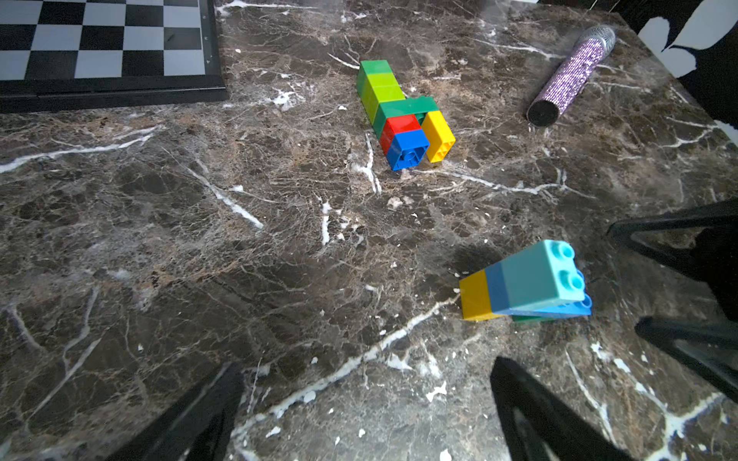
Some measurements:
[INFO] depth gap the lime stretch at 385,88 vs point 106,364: 106 mm.
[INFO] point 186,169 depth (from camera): 227 mm.
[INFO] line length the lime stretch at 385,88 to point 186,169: 203 mm.
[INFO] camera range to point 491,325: 222 mm.
